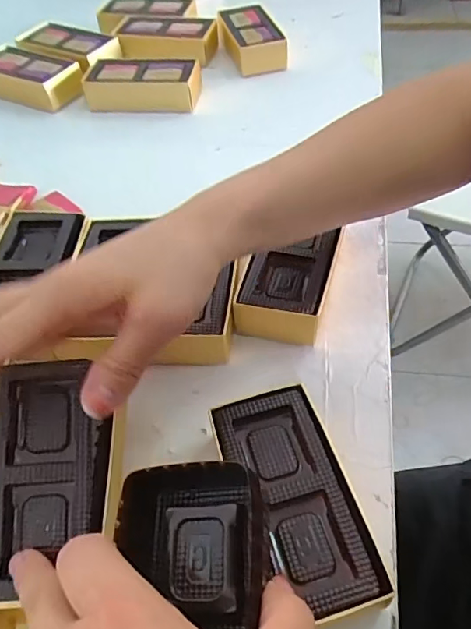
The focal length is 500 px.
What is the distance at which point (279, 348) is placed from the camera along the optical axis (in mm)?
335

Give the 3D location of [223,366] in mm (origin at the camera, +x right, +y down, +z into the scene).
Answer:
(-8, 34, 325)

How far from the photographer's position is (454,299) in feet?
3.995

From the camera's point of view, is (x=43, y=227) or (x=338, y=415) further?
(x=43, y=227)

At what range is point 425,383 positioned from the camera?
112.7cm

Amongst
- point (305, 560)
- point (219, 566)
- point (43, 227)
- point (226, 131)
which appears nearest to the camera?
point (219, 566)

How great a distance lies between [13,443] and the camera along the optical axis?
24.4 cm

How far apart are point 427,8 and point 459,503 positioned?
2465mm

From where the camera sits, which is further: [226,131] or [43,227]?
[226,131]

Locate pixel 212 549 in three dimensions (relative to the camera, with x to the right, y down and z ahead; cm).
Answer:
(-0.9, 9.5, 19.8)

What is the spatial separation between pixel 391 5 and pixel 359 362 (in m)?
2.407

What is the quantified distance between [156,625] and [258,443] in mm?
126

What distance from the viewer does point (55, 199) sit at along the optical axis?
18.06 inches

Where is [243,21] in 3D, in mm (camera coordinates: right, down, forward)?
(10, -341, 607)

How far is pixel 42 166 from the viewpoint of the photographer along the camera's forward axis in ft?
1.836

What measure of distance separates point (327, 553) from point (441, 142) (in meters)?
0.239

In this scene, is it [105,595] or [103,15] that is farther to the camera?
[103,15]

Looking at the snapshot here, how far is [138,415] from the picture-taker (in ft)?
1.009

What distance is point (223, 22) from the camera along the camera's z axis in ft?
1.979

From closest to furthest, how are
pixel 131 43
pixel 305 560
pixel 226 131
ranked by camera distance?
pixel 305 560
pixel 226 131
pixel 131 43

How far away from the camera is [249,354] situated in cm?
33.2

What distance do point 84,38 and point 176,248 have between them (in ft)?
1.597

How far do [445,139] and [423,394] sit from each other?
91.0 centimetres
